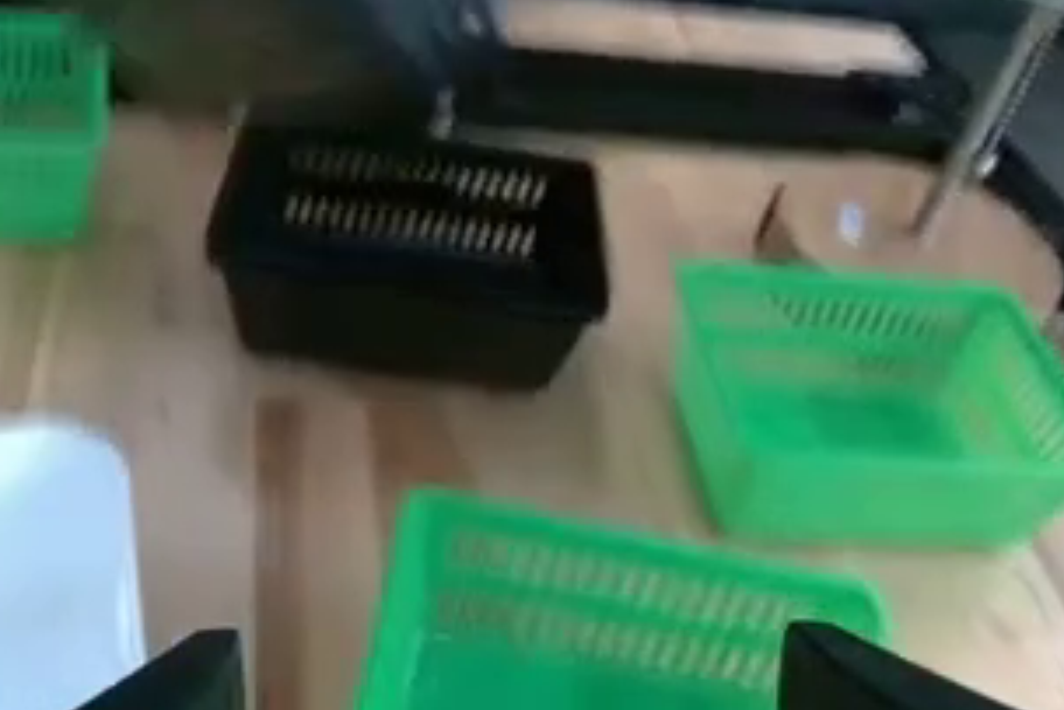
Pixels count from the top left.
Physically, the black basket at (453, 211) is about 0.16 m in length.
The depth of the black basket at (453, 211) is 0.48 m.
